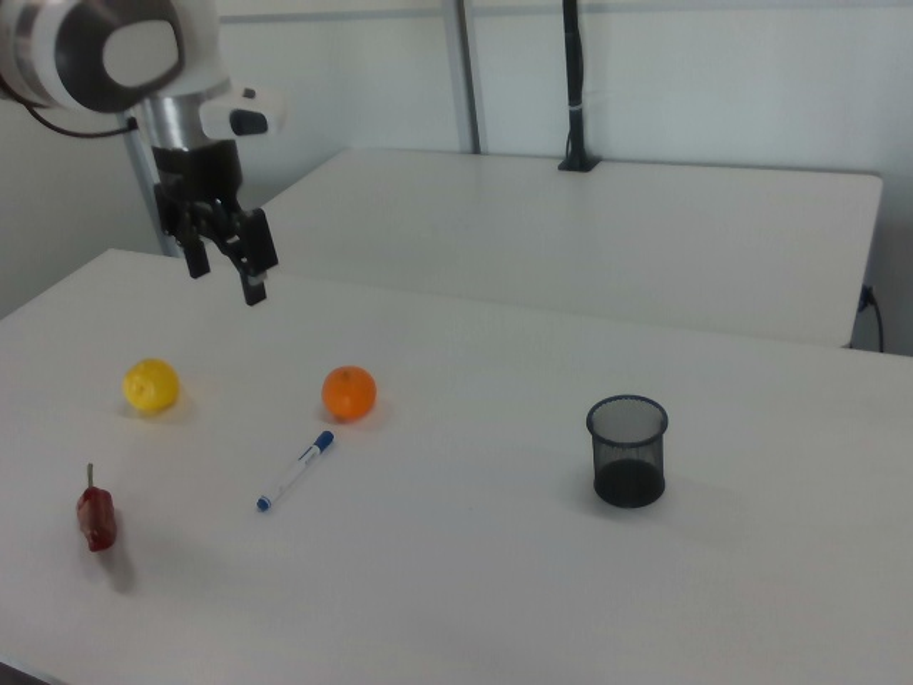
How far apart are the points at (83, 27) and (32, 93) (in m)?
0.078
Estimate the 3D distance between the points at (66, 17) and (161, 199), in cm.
26.1
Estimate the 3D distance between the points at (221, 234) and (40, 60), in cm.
23.6
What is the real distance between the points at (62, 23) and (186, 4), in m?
0.112
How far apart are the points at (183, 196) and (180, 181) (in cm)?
1.4
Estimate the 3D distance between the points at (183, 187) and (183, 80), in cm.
10.1
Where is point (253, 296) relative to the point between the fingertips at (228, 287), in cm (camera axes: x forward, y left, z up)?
-3.8, -3.4, -1.1
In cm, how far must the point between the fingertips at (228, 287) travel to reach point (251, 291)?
5.3
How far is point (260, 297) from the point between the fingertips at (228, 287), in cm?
5.6
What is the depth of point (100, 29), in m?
0.634
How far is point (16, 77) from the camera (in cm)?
66.0
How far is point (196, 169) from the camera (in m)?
0.782
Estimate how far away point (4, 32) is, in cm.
64.7
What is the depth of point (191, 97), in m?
0.741
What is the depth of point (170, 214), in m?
0.883
